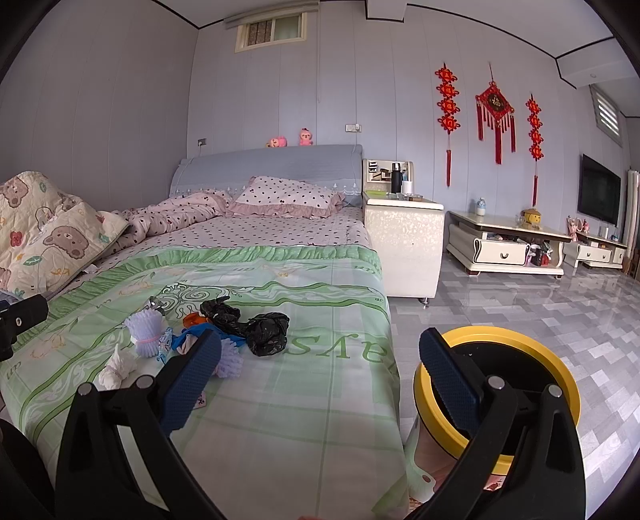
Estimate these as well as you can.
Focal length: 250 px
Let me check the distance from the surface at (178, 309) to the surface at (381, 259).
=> 1.10 meters
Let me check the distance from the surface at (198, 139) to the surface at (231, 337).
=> 2.89 meters
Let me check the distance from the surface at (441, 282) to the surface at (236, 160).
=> 2.16 meters
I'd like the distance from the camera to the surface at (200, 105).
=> 2.27 meters
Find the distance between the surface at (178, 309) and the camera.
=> 0.48 meters
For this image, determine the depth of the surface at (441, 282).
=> 1.72 meters
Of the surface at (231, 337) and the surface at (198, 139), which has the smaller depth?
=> the surface at (231, 337)
